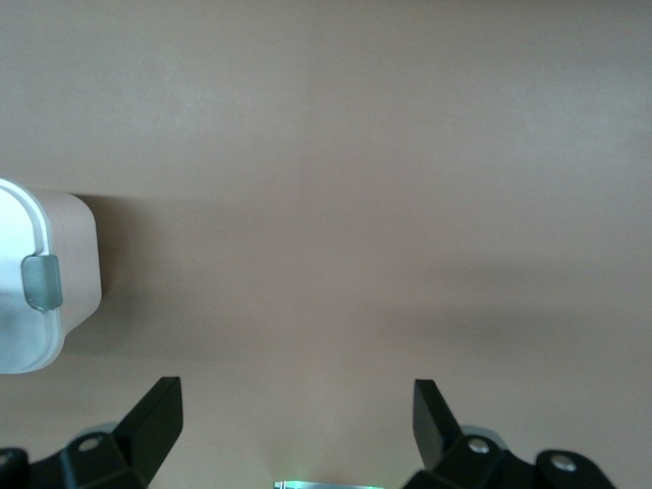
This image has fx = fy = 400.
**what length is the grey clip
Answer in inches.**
2.6

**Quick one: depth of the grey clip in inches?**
17.5

